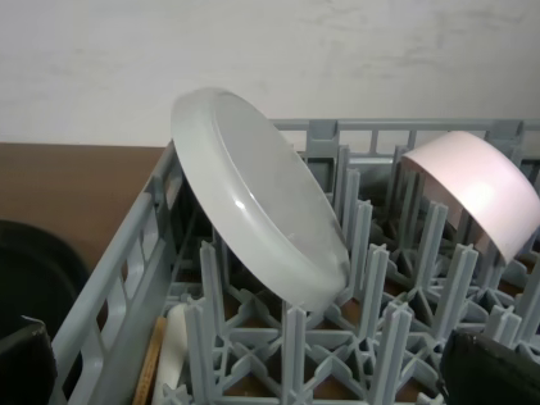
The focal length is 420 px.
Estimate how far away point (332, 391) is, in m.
0.266
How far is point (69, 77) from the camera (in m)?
0.621
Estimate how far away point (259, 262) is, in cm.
22.9
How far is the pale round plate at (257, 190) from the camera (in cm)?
27.1
